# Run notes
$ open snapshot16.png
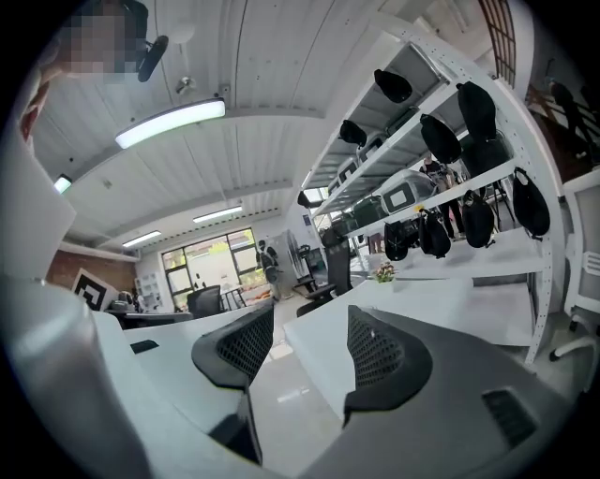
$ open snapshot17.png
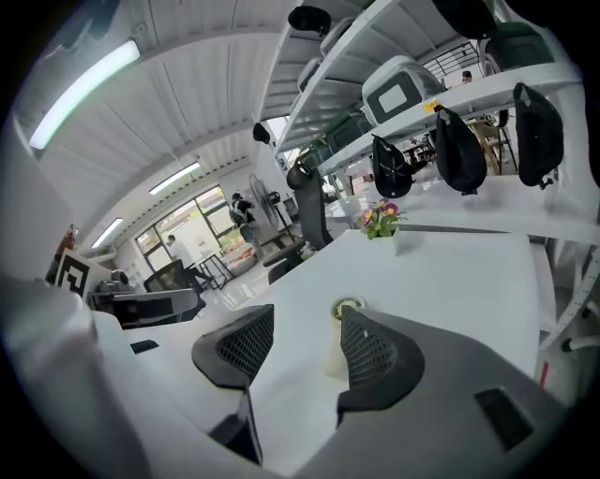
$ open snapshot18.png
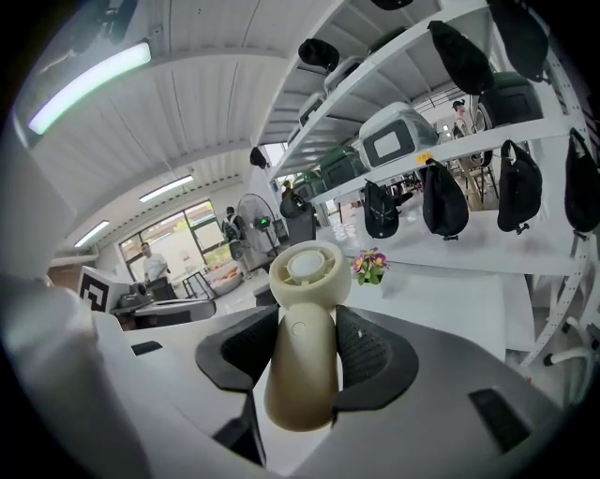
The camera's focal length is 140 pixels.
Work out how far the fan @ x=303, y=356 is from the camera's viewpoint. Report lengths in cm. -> I'd say 7 centimetres.
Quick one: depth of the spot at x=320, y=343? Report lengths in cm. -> That's 8 centimetres.
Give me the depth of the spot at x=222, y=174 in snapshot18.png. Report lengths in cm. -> Looks like 346 centimetres.
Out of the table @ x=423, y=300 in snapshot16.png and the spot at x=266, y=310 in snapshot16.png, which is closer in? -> That's the spot at x=266, y=310 in snapshot16.png.
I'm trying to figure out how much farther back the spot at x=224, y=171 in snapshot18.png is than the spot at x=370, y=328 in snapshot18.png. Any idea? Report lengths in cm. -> The spot at x=224, y=171 in snapshot18.png sits 334 centimetres further back.
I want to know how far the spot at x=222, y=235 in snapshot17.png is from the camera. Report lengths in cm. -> Estimated at 393 centimetres.
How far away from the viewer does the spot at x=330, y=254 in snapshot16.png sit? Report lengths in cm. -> Somewhere near 147 centimetres.
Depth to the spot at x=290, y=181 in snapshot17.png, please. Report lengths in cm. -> Close to 104 centimetres.
